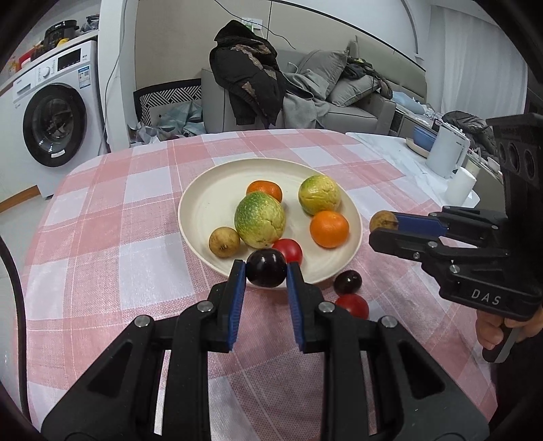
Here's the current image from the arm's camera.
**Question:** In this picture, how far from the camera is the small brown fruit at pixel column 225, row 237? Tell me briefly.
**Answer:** The camera is 0.172 m from the small brown fruit at pixel column 225, row 237.

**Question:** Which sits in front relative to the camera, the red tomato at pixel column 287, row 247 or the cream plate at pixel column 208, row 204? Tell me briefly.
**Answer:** Should be the red tomato.

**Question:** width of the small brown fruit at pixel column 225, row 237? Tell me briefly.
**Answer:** Just about 0.026 m.

